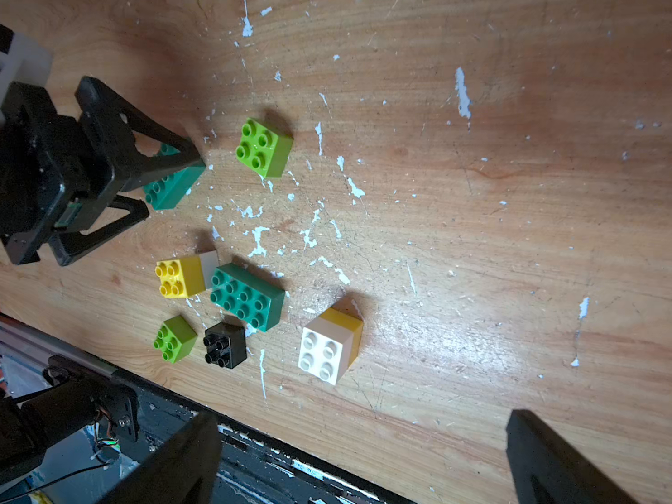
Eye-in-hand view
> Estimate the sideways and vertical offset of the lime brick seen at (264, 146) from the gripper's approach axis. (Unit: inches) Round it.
3 inches left, 2 inches up
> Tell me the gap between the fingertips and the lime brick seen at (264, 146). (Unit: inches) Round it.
Roughly 8 inches
